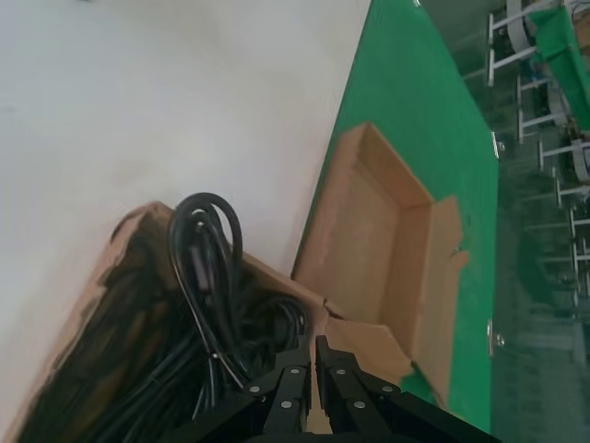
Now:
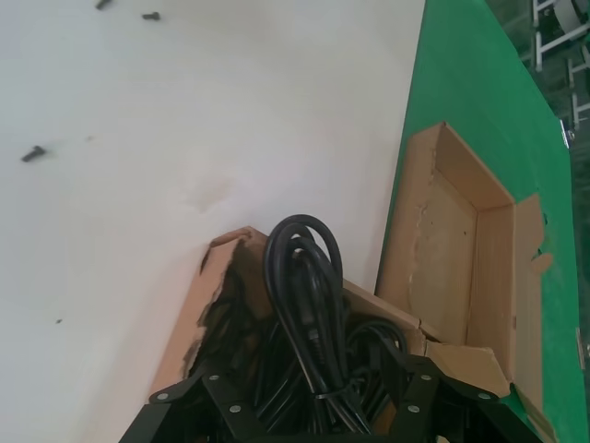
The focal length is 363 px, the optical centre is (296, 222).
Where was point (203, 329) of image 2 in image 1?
[103, 288]
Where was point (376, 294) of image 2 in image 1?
[292, 277]
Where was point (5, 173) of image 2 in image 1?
out of view
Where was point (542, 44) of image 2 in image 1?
[495, 61]
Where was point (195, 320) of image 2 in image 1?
[96, 280]
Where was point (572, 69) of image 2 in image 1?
[520, 87]
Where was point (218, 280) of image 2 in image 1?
[122, 246]
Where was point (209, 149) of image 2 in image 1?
[131, 128]
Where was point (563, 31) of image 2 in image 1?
[514, 51]
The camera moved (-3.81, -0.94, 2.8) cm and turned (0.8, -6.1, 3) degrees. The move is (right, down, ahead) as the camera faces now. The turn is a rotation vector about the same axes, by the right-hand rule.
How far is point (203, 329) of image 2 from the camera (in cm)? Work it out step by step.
In image 1: (103, 288)
Lens distortion: small
Without the rotation = (103, 288) rotated by (-0.8, 6.1, -3) degrees = (153, 299)
Disparity in x = 153 - 203 = -50 px
Pixels from centre = 153 - 296 = -143 px
Depth = (focal length × move right - pixels from centre × move ahead) / disparity = (363 × (-3.81) - (-143) × 2.8) / (-50) = (-1383.03 - (-400.4)) / (-50) = -982.63 / (-50) = 19.7 cm
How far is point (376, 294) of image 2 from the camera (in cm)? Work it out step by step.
In image 1: (292, 277)
Lens distortion: small
Without the rotation = (292, 277) rotated by (-0.8, 6.1, -3) degrees = (334, 282)
Disparity in x = 334 - 376 = -42 px
Pixels from centre = 334 - 296 = 38 px
Depth = (focal length × move right - pixels from centre × move ahead) / disparity = (363 × (-3.81) - 38 × 2.8) / (-42) = (-1383.03 - 106.4) / (-42) = -1489.43 / (-42) = 35.5 cm
